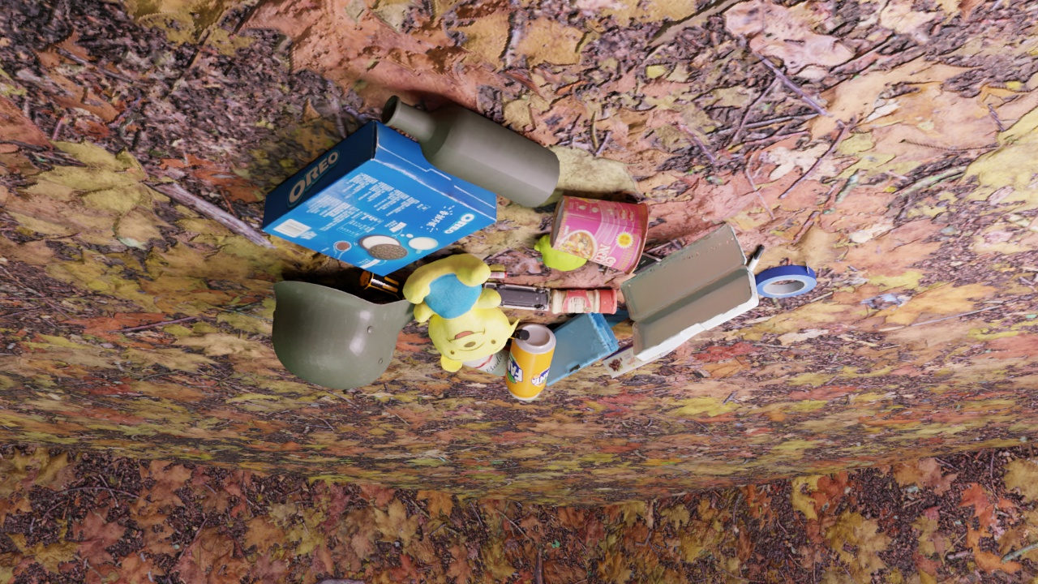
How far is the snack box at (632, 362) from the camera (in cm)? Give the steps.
Opposite edges: (610, 376), (672, 349)
Physical size ≈ 11.8 cm
Apparent size = √((672 − 610)² + (376 − 349)²) = 68 px
Focal length ≈ 740 px
Depth = focal length × physical size ÷ apparent size = 740 × 11.8 ÷ 68 = 128.4 cm
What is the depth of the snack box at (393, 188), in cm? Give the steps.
Opposite edges: (263, 229), (495, 196)
Physical size ≈ 29.7 cm
Apparent size = √((495 − 263)² + (229 − 196)²) = 234 px
Depth = focal length × physical size ÷ apparent size = 740 × 29.7 ÷ 234 = 93.9 cm
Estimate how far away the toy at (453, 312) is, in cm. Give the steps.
Opposite edges: (436, 260), (489, 360)
Physical size ≈ 17.6 cm
Apparent size = √((489 − 436)² + (360 − 260)²) = 113 px
Depth = focal length × physical size ÷ apparent size = 740 × 17.6 ÷ 113 = 115.3 cm
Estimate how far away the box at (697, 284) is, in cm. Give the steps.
Opposite edges: (633, 335), (752, 272)
Physical size ≈ 19.2 cm
Apparent size = √((752 − 633)² + (335 − 272)²) = 135 px
Depth = focal length × physical size ÷ apparent size = 740 × 19.2 ÷ 135 = 105.2 cm
